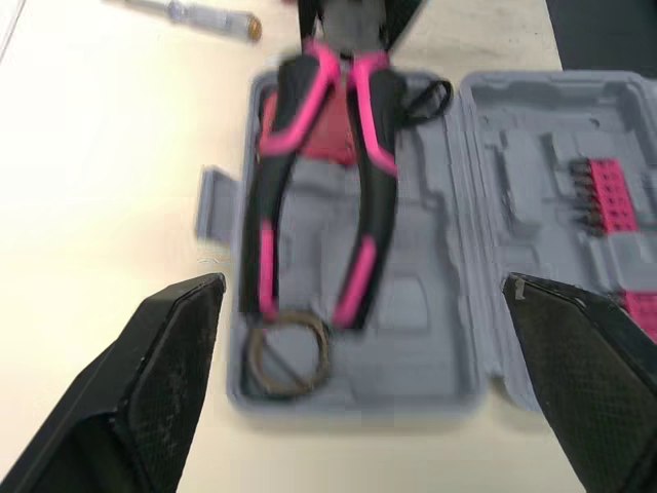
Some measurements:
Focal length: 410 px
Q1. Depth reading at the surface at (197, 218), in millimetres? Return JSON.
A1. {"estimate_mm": 199}

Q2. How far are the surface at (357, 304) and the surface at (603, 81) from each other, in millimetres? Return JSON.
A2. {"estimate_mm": 229}

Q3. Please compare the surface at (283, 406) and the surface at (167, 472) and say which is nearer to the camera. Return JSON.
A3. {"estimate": "surface at (167, 472)"}

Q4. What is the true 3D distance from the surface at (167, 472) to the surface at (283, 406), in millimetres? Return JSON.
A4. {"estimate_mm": 123}

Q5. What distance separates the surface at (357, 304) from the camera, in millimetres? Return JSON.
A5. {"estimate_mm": 124}

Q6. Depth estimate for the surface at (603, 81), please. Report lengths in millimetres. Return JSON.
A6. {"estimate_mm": 241}

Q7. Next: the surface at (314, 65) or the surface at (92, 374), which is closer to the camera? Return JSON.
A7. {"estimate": "surface at (92, 374)"}

